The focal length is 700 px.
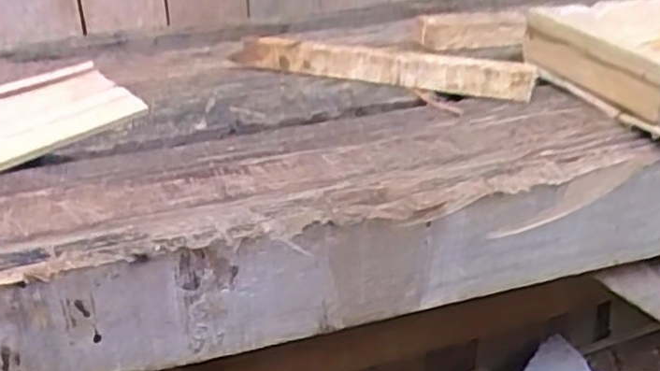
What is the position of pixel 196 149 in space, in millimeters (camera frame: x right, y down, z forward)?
(-80, -21, 418)

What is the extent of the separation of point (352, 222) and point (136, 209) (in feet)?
0.363

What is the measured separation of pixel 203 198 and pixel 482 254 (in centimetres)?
16.4

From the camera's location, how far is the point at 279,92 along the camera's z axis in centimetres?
48.9

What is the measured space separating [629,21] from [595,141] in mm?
140

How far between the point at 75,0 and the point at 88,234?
1.539ft

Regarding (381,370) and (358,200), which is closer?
(358,200)

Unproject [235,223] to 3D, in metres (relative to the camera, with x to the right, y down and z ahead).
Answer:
(-0.048, 0.019, 0.349)

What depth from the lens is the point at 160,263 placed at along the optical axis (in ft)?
1.098

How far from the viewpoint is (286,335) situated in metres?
0.386

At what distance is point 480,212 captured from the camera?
0.392 m

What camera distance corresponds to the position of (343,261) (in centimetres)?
37.4

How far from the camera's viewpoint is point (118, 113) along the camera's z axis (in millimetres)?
442

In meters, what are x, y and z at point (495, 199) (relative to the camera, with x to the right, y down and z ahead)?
(0.090, 0.008, 0.391)

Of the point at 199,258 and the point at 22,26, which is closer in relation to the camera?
the point at 199,258

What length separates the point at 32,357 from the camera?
0.335 meters

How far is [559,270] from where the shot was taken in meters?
0.440

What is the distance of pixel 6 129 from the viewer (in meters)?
0.431

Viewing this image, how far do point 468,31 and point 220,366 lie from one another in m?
0.500

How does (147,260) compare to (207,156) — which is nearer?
(147,260)

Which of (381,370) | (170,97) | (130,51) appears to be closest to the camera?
(170,97)

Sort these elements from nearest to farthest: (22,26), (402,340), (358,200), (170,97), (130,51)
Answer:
1. (358,200)
2. (170,97)
3. (130,51)
4. (22,26)
5. (402,340)

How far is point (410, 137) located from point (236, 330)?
0.154m
